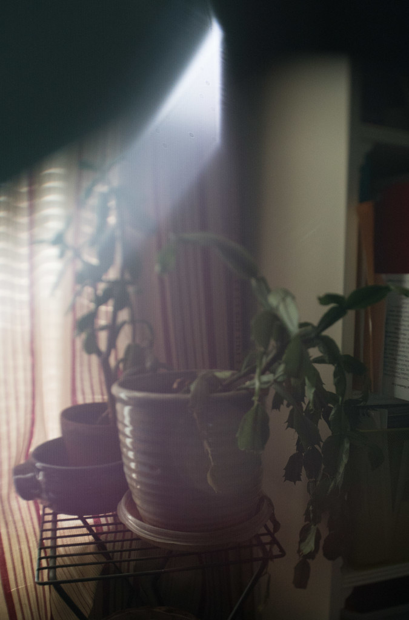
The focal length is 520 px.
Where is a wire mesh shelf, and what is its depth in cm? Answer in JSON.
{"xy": [128, 551], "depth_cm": 75.0}
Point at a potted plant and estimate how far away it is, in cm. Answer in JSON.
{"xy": [99, 337], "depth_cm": 73.6}
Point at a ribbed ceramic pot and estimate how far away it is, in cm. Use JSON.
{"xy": [184, 455], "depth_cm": 63.6}
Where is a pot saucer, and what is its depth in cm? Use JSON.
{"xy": [194, 537], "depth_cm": 64.7}
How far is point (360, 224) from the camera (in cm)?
75.0
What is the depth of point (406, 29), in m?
0.790
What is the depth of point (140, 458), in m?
0.649
